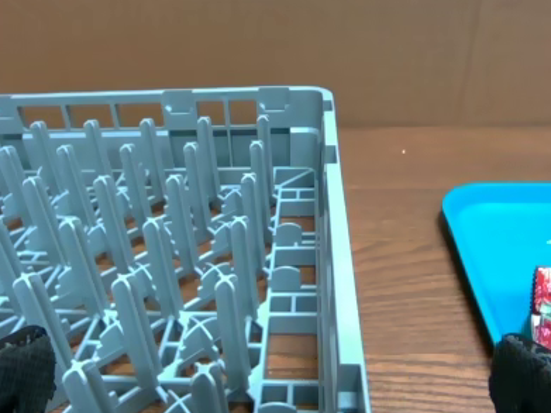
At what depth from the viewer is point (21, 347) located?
8.5 cm

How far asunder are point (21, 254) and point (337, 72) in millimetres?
407

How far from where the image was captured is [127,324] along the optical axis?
0.24 m

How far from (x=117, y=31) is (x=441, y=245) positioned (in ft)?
1.53

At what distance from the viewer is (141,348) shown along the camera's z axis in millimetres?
245

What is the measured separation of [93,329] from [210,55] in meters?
0.39

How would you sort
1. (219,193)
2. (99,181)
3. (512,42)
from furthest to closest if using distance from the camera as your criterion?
1. (512,42)
2. (219,193)
3. (99,181)

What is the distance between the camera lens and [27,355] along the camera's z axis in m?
0.09

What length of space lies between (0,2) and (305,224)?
49.3 cm

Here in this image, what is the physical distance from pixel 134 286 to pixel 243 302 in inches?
3.28

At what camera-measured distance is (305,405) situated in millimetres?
255

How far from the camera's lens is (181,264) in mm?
364

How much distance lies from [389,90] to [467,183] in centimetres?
20.0

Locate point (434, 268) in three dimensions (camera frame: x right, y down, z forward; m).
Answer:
(0.127, 0.049, 0.366)

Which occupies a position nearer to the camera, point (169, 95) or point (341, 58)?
point (169, 95)

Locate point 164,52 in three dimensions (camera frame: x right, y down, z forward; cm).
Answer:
(-14.4, -19.9, 58.4)

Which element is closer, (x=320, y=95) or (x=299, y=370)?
(x=299, y=370)

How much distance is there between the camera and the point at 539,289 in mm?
267

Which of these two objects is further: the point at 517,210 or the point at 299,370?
the point at 517,210

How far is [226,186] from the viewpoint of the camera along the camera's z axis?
0.46m

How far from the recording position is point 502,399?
93 mm

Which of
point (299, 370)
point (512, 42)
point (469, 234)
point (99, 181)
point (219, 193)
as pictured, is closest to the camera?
point (299, 370)

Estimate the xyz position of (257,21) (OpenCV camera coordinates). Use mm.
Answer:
(-22, -226, 551)
